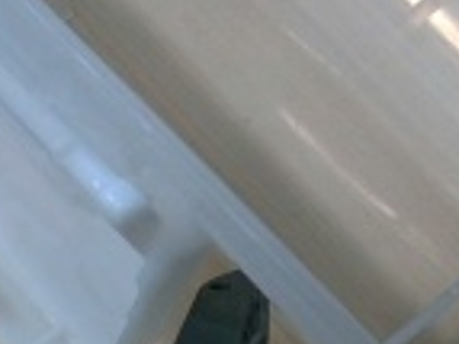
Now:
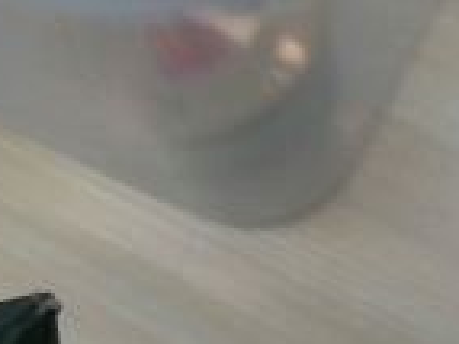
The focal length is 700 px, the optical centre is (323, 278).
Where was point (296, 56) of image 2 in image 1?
out of view
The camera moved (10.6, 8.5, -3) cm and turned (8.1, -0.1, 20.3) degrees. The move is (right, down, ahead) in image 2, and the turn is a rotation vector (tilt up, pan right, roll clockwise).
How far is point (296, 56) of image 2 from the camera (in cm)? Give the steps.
Same point in image 1: out of view, so can't triangulate
Depth ≈ 19.3 cm
